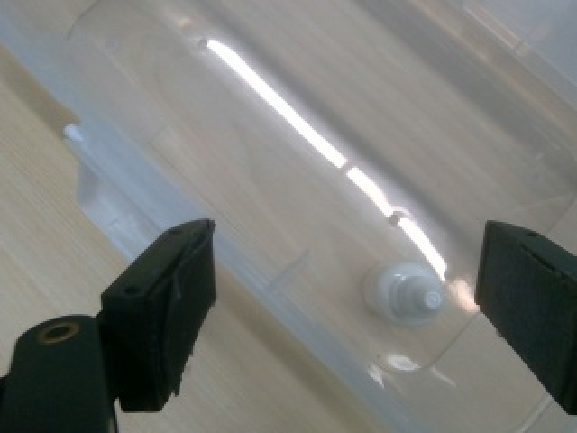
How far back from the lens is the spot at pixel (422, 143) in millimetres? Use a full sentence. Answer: Looking through the camera, the spot at pixel (422, 143) is about 234 millimetres away.
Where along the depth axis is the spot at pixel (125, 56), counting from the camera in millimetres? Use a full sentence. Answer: Measured from the camera, the spot at pixel (125, 56) is 252 millimetres away.
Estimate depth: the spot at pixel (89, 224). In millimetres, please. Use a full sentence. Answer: Relative to the camera, the spot at pixel (89, 224) sits at a depth of 239 millimetres.
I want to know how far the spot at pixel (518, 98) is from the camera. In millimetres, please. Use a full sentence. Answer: Looking through the camera, the spot at pixel (518, 98) is about 235 millimetres away.
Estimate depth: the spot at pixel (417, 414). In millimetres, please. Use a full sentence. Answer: The spot at pixel (417, 414) has a depth from the camera of 214 millimetres.
